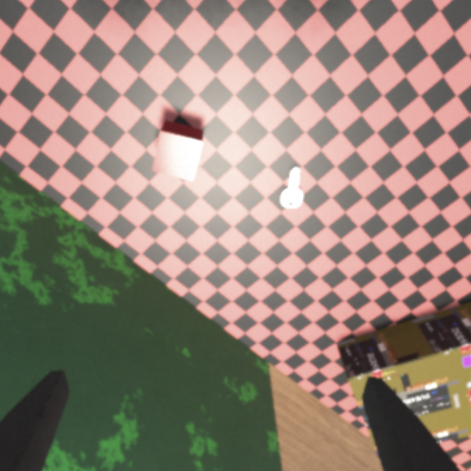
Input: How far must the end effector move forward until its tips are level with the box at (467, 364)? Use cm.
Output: 20.1 centimetres.
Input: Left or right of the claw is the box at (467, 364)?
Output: Right.
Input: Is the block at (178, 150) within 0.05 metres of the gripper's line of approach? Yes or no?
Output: Yes.
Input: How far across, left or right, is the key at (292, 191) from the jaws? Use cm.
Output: 6.1 centimetres to the right.
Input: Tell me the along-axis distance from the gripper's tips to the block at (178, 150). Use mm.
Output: 219 millimetres.
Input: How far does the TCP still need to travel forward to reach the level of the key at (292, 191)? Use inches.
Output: 9.8 inches.
